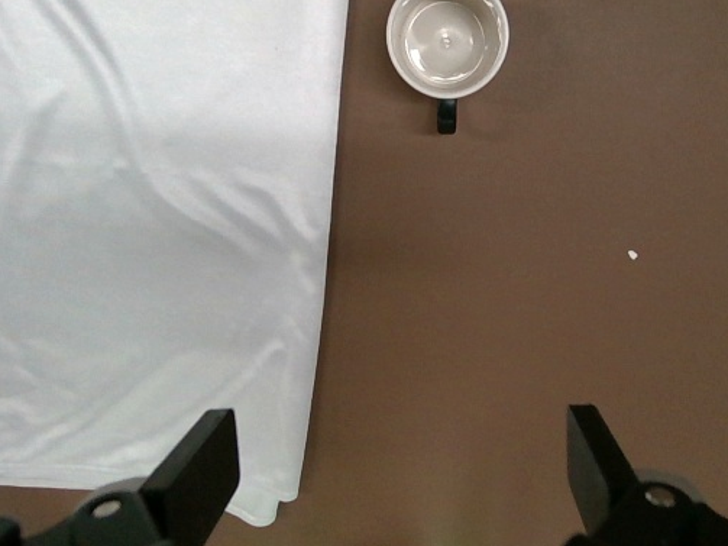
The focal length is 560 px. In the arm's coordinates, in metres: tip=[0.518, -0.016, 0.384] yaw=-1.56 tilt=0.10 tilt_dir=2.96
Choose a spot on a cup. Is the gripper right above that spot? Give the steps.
Cup: pixel (447, 21)
Where the gripper would land: (432, 187)
Offset right in the picture ≈ 0.017 m
Offset up in the picture ≈ 0.154 m
Picture right, in the arm's axes = (cos(yaw), sin(yaw)) = (cos(-1.56), sin(-1.56)) = (0.011, -1.000)
Picture up, in the arm's axes = (-sin(yaw), cos(yaw)) = (1.000, 0.011)
Move = offset right × picture right + offset up × picture up = 0.017 × (0.011, -1.000) + 0.154 × (1.000, 0.011) = (0.154, -0.015) m
Goal = tip + move = (0.518, -0.016) + (0.154, -0.015) = (0.672, -0.031) m
Distance to move = √(0.154² + (-0.015)²) = 0.155 m
Lined up (within 0.02 m)? 0.155 ≥ 0.02, so no
